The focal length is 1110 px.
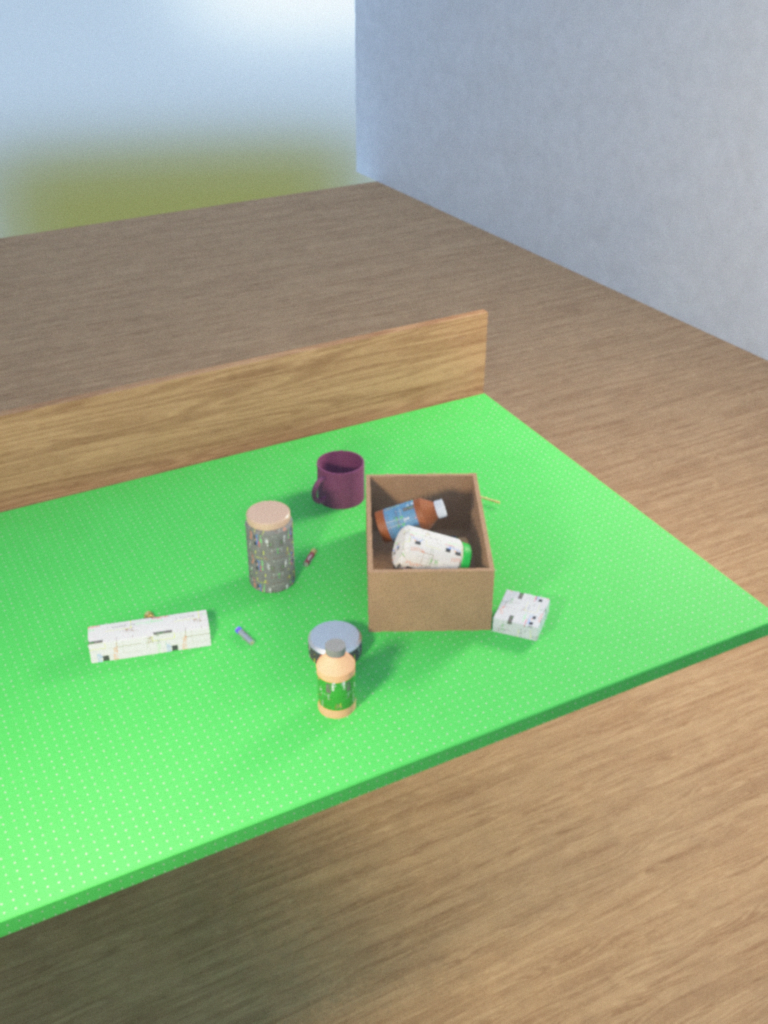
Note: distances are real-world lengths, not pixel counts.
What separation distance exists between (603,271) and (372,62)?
6.938 feet

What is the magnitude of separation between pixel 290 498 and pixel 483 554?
47.8 centimetres

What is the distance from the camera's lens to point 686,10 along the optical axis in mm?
4388

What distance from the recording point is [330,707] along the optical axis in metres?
1.633

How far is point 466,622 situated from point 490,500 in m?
0.388

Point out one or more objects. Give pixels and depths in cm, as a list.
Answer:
- bottle (336, 680): 160.3 cm

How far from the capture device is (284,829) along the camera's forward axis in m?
2.491

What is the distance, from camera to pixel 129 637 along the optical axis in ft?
5.711

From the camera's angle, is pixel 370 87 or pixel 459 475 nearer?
pixel 459 475

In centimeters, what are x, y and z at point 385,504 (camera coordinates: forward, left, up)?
(202.8, -0.3, 1.4)

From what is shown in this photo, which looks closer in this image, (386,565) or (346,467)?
(386,565)

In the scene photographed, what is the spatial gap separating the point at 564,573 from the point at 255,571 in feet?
1.772

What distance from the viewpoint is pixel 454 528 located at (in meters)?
2.060

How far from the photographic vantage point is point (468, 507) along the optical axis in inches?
80.16

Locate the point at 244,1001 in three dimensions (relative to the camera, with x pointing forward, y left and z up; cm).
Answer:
(213.6, 26.9, -94.3)

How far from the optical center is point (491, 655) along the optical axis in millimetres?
1765

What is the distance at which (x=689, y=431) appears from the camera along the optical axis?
4.052m

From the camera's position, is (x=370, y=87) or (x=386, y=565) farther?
(x=370, y=87)
